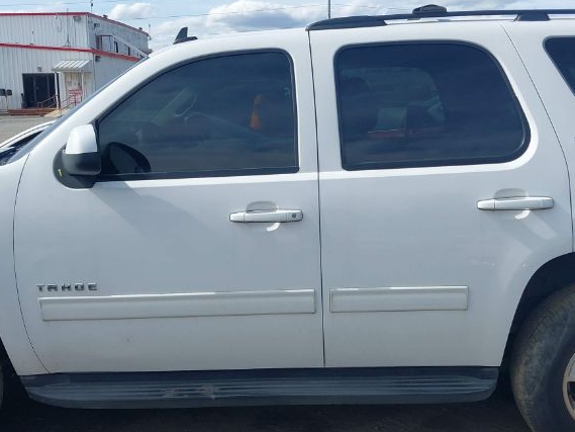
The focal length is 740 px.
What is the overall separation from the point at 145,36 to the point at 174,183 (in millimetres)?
77187

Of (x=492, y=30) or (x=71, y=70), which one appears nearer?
(x=492, y=30)

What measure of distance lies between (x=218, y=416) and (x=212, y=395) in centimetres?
71

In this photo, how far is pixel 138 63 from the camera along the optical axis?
3430 millimetres

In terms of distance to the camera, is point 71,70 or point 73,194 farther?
point 71,70

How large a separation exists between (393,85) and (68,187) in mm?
1526

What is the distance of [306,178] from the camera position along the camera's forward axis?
322cm

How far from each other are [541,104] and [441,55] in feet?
1.65

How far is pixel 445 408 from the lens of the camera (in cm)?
403

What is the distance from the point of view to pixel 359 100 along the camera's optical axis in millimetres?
3338

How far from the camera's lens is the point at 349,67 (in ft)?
11.1

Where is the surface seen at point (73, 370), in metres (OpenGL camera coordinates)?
(-0.98, -0.71, -3.41)

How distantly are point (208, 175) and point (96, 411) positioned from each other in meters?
1.68

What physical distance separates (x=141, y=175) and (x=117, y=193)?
0.14 metres

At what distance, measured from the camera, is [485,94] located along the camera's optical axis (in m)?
3.33

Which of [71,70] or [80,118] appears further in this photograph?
[71,70]

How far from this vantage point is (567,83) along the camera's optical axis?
3286 mm

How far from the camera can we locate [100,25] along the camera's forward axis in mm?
56446

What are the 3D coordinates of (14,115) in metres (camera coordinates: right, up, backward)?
(-16.21, 5.95, -44.24)

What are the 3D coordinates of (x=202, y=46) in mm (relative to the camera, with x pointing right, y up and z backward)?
(-395, 790, -3443)

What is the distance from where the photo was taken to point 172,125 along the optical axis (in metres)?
3.36
